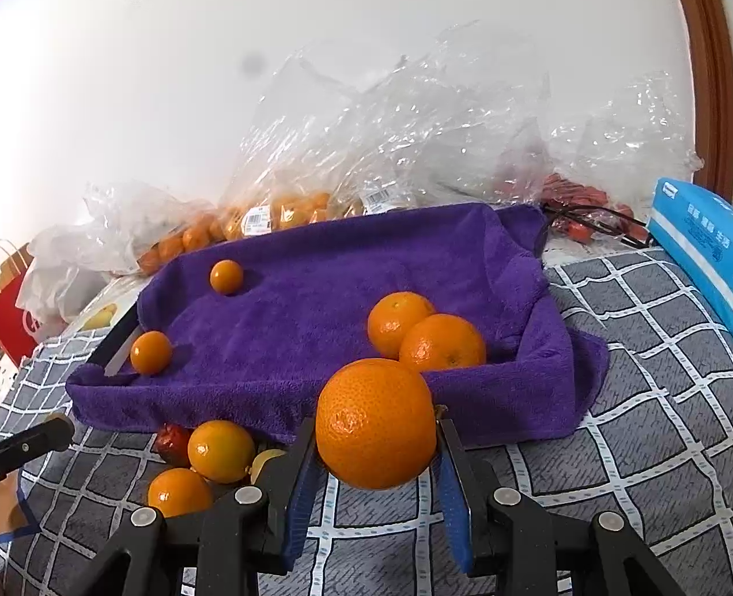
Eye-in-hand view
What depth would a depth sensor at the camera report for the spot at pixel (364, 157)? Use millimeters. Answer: I'd estimate 367 millimetres.
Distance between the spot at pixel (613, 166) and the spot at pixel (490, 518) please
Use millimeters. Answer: About 399 millimetres apart.
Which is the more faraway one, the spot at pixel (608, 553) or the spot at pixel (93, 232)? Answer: The spot at pixel (93, 232), by depth.
